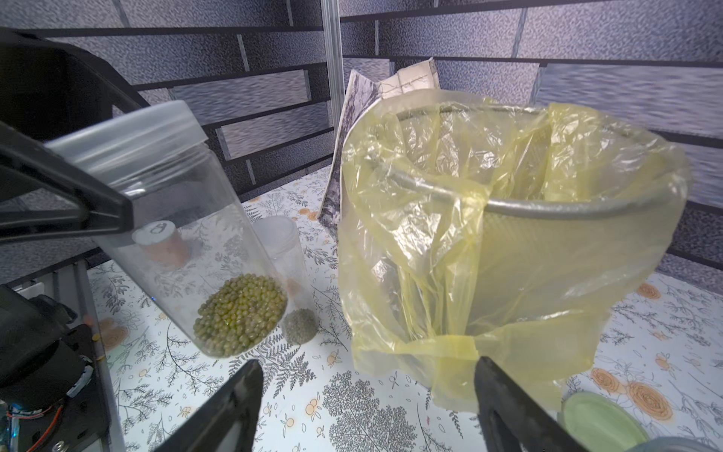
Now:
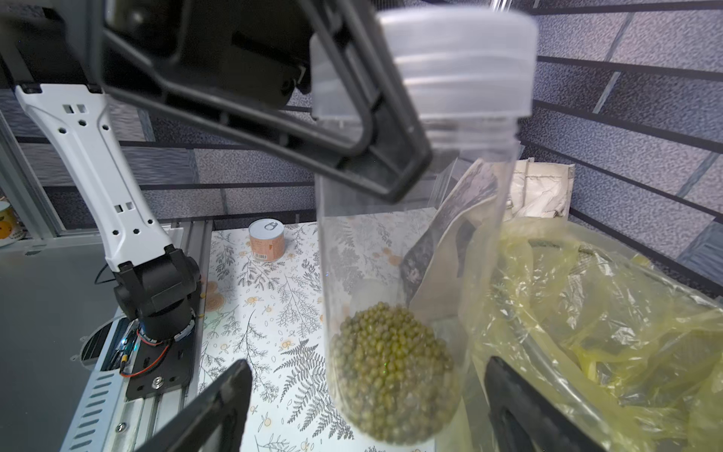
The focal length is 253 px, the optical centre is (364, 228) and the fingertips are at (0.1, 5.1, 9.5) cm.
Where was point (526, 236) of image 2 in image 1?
[395, 113]
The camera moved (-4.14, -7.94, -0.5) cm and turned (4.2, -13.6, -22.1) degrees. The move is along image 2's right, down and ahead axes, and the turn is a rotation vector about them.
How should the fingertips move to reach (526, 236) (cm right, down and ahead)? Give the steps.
Match in image 1: (395, 113)
Lens distortion: small, but non-square pixels can throw off triangulation
Depth ≈ 28.7 cm
Right of the camera = (x − centre x) × depth / focal length = (526 − 364) × 28.7 / 253 = 18.4 cm
Down from the camera = (y − centre y) × depth / focal length = (236 − 228) × 28.7 / 253 = 0.9 cm
Offset = (right, down, depth) − fingertips = (18.4, 0.9, 28.7) − (0.1, 5.1, 9.5) = (18.3, -4.2, 19.2) cm
Between the fingers? no
